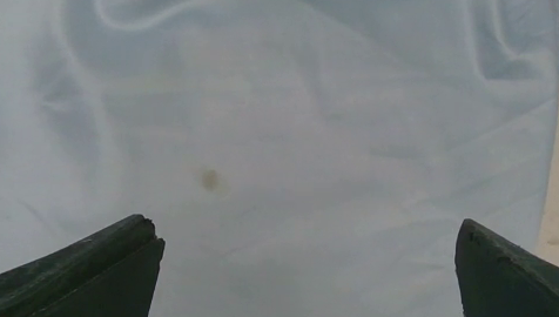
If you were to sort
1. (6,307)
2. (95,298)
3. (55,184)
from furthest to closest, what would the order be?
(55,184) > (95,298) > (6,307)

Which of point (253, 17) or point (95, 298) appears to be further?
point (253, 17)

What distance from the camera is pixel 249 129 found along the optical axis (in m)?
0.30

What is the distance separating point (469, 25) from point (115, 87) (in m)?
0.23

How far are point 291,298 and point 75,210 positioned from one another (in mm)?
130

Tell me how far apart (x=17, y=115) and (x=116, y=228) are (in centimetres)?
17.2

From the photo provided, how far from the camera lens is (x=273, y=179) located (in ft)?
0.99

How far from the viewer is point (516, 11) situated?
343 millimetres

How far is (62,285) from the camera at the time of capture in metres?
0.10

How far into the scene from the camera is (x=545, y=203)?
35.1 cm

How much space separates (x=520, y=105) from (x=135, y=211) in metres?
0.26

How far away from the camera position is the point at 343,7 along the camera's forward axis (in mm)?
315

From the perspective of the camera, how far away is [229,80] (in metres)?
0.30

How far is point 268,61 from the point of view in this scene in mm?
304

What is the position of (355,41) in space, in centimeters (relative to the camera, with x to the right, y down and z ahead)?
(4.8, -7.3, 31.7)

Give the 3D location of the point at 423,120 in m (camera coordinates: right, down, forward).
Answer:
(0.094, -0.025, 0.325)

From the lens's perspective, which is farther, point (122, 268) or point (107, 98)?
point (107, 98)
